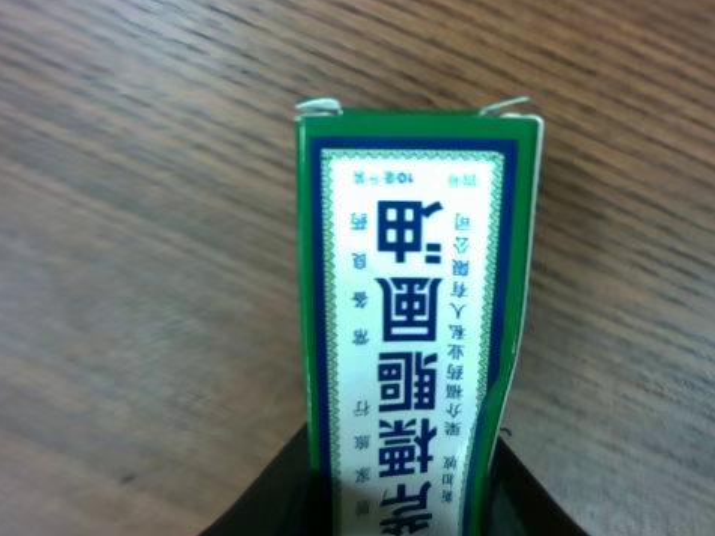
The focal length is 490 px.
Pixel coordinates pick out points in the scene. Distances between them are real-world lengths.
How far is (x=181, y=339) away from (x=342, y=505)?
2.09 inches

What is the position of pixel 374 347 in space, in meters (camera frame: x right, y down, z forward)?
(0.003, 0.011, 0.070)

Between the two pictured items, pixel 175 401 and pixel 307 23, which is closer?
pixel 307 23

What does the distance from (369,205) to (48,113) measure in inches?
3.03

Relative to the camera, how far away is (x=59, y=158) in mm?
104

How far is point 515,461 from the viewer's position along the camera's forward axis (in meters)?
0.073

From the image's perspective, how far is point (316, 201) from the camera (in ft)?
0.214

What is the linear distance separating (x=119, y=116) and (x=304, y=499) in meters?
0.080

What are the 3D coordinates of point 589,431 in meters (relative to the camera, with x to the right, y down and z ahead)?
(0.049, 0.035, 0.099)

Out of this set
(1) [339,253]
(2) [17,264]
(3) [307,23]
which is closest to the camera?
(1) [339,253]

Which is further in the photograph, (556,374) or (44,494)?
(44,494)

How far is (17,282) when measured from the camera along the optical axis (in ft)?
0.371

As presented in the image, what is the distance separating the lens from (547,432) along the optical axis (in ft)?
0.330

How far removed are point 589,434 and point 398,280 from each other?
63 millimetres

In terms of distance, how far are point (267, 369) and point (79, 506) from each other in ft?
0.209

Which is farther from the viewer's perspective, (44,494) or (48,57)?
(44,494)

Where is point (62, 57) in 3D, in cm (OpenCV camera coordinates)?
(-5.7, -4.1, 9.9)

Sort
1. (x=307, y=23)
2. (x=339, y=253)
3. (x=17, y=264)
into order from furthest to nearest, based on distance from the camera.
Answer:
1. (x=17, y=264)
2. (x=307, y=23)
3. (x=339, y=253)

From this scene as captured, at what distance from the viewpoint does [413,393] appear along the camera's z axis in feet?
0.236

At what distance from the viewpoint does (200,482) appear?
0.118m

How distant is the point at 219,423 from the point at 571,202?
0.292ft

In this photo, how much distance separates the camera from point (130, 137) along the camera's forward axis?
101mm

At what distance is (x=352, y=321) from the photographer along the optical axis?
6.9 cm
